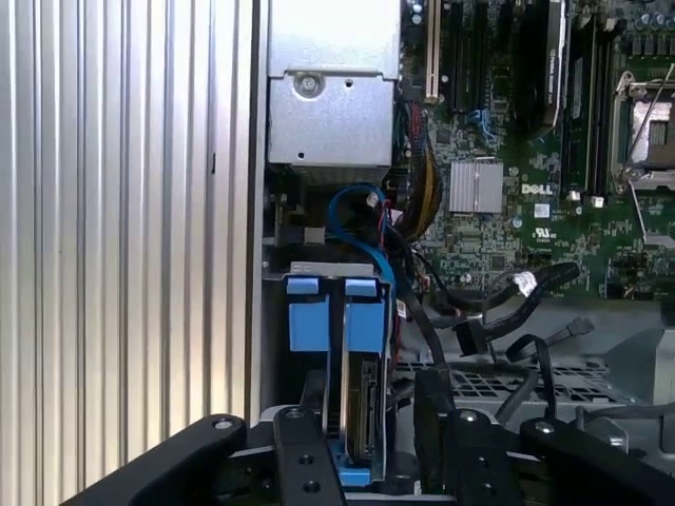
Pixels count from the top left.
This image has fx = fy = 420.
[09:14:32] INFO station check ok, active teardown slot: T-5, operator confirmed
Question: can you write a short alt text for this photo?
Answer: a robot gripper reaches into an open computer case with blue-tabbed parts and loose cables.

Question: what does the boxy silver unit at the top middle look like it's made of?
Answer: it looks like it's made of sheet metal.

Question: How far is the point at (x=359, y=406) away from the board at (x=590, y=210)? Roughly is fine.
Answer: About 266 mm apart.

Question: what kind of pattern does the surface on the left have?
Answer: long parallel ridges

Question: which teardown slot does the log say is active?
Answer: the log says the active teardown slot is T-5.

